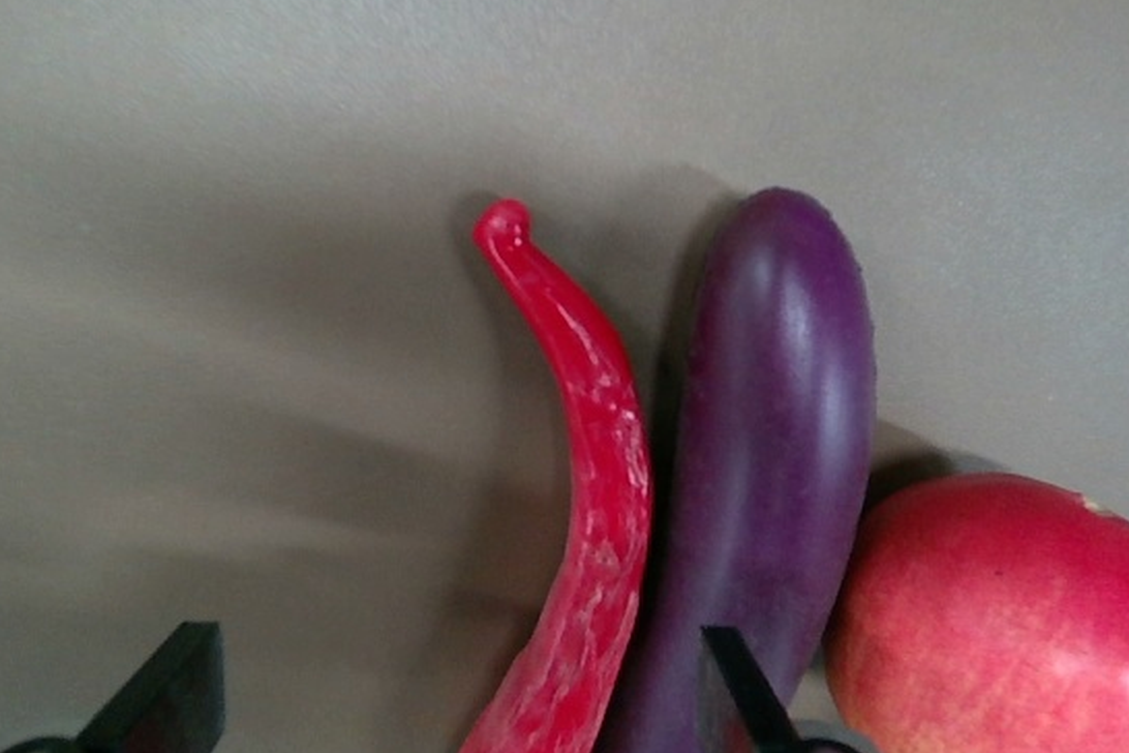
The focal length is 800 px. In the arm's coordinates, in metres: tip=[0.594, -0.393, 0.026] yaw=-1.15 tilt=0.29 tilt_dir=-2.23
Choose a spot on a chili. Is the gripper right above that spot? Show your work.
Chili: pixel (590, 518)
Where the gripper would land: (450, 539)
Offset right in the image ≈ 0.031 m
Offset up in the image ≈ 0.015 m
Image right, in the arm's axes = (cos(yaw), sin(yaw)) = (cos(-1.15), sin(-1.15)) = (0.408, -0.913)
Image up, in the arm's axes = (-sin(yaw), cos(yaw)) = (0.913, 0.408)
Move = offset right × image right + offset up × image up = 0.031 × (0.408, -0.913) + 0.015 × (0.913, 0.408) = (0.026, -0.022) m
Goal = tip + move = (0.594, -0.393) + (0.026, -0.022) = (0.620, -0.415) m
Distance to move = √(0.026² + (-0.022)²) = 0.034 m
Lined up (within 0.02 m)? 0.034 ≥ 0.02, so no
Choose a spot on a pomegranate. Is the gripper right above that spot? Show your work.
Pomegranate: pixel (1003, 631)
Where the gripper would land: (450, 539)
Offset right in the image ≈ 0.108 m
Offset up in the image ≈ 0.002 m
Image right, in the arm's axes = (cos(yaw), sin(yaw)) = (cos(-1.15), sin(-1.15)) = (0.408, -0.913)
Image up, in the arm's axes = (-sin(yaw), cos(yaw)) = (0.913, 0.408)
Move = offset right × image right + offset up × image up = 0.108 × (0.408, -0.913) + 0.002 × (0.913, 0.408) = (0.046, -0.098) m
Goal = tip + move = (0.594, -0.393) + (0.046, -0.098) = (0.640, -0.491) m
Distance to move = √(0.046² + (-0.098)²) = 0.108 m
Lined up (within 0.02 m)? 0.108 ≥ 0.02, so no
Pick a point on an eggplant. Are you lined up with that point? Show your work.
Eggplant: pixel (766, 435)
Where the gripper would land: (450, 539)
Offset right in the image ≈ 0.063 m
Offset up in the image ≈ 0.040 m
Image right, in the arm's axes = (cos(yaw), sin(yaw)) = (cos(-1.15), sin(-1.15)) = (0.408, -0.913)
Image up, in the arm's axes = (-sin(yaw), cos(yaw)) = (0.913, 0.408)
Move = offset right × image right + offset up × image up = 0.063 × (0.408, -0.913) + 0.040 × (0.913, 0.408) = (0.062, -0.041) m
Goal = tip + move = (0.594, -0.393) + (0.062, -0.041) = (0.656, -0.434) m
Distance to move = √(0.062² + (-0.041)²) = 0.074 m
Lined up (within 0.02 m)? 0.074 ≥ 0.02, so no
